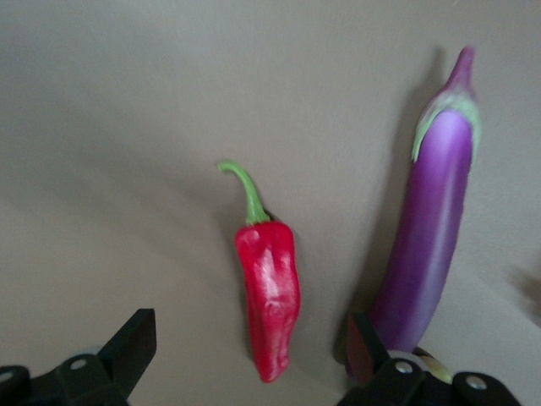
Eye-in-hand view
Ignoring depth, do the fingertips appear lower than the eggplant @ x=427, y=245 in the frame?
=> yep
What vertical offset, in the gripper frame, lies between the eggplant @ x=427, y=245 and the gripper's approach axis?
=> up by 3.1 cm
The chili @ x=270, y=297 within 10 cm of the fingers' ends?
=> yep
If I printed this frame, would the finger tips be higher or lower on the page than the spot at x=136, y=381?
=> higher
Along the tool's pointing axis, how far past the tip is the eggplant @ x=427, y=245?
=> 6.0 cm
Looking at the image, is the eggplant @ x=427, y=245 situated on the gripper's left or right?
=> right
